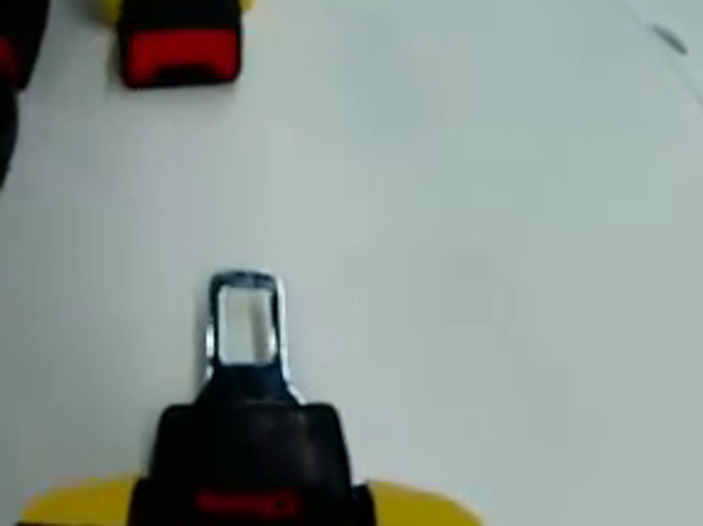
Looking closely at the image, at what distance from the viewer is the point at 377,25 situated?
0.26 meters

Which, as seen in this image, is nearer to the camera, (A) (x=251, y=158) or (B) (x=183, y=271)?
(B) (x=183, y=271)

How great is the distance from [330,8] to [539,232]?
15.7 centimetres

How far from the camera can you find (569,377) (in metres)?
0.18

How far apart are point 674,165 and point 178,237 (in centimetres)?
28.5

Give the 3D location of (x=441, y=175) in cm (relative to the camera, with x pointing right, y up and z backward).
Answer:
(3.8, 3.5, -21.0)

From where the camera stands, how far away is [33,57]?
178mm

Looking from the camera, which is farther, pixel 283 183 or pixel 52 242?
pixel 283 183

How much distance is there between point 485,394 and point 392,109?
0.13 m

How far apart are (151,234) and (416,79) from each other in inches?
5.80

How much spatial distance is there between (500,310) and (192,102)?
14.5cm

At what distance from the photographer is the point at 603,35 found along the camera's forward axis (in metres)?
0.33

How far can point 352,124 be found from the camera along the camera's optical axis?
0.21 metres

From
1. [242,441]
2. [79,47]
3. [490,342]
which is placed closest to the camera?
[242,441]

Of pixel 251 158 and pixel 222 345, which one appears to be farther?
pixel 251 158

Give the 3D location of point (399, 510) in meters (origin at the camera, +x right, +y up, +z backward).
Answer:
(0.011, -0.048, -0.094)

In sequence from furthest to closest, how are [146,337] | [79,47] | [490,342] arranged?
1. [79,47]
2. [490,342]
3. [146,337]

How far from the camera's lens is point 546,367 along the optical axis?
17.8cm

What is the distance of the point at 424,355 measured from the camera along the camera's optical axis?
168 millimetres

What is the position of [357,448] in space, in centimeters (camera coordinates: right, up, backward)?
(0.3, -5.4, -14.7)

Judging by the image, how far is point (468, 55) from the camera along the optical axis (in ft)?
0.86

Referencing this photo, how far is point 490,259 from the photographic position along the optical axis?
7.67 inches

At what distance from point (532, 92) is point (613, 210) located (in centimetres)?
7.7
